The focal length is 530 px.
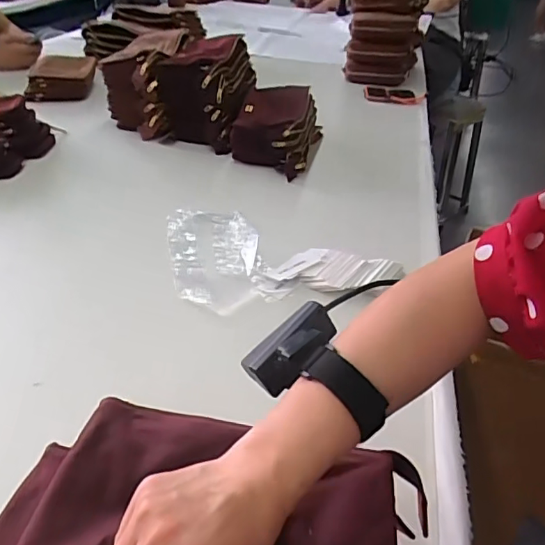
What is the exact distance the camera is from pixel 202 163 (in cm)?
112.4

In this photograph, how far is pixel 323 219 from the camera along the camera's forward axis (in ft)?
3.568

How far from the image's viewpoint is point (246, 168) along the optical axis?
110.2 centimetres

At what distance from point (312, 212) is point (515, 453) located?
2.293 feet

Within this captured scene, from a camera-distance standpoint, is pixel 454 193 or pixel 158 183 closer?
pixel 158 183

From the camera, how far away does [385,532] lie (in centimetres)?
34.8

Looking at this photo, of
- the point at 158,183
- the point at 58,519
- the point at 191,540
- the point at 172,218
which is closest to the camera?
the point at 191,540

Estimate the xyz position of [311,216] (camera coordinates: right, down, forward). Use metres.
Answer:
(0.080, -0.115, 1.079)

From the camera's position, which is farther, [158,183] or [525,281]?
[158,183]

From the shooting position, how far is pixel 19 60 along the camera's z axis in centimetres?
164.3

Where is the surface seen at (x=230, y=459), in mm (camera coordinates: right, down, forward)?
(-25, 112, 319)

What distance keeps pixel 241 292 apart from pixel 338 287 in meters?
0.133

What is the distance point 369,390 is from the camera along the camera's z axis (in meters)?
0.324

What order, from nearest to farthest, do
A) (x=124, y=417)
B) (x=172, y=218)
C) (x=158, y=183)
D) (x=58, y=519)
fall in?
(x=58, y=519), (x=124, y=417), (x=172, y=218), (x=158, y=183)

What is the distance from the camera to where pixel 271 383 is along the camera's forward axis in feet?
1.215

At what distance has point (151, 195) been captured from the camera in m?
1.096

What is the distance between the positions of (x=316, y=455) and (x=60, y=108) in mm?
1260

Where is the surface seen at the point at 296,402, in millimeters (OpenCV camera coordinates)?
(15, 81, 331)

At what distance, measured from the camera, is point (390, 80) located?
1680mm

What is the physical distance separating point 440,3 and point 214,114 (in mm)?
1503

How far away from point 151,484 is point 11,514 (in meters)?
0.135

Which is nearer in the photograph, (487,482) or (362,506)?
(362,506)

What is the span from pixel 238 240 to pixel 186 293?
15.0 centimetres
